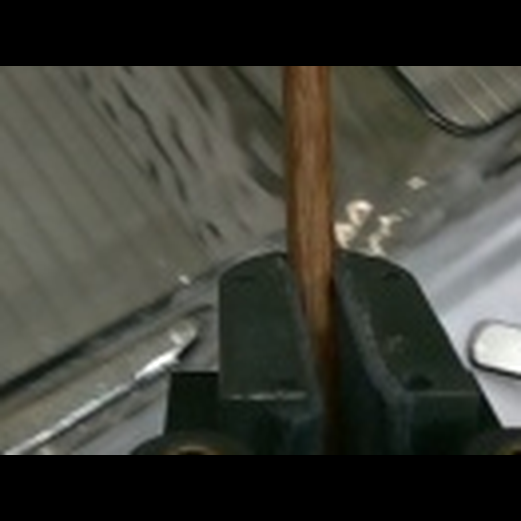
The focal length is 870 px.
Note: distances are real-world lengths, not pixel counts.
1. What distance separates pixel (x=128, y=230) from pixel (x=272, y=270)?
about 15.8 cm
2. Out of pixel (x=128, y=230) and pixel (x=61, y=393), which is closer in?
pixel (x=61, y=393)
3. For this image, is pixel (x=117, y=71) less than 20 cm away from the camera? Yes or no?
no
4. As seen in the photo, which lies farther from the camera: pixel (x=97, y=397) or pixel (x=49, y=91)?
pixel (x=49, y=91)
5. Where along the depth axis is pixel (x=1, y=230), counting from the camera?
about 25.0 cm
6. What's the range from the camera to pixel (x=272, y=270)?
about 10.7 cm
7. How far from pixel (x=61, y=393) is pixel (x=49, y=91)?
about 13.3 cm
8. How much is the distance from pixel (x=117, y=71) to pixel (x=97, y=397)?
about 12.7 cm
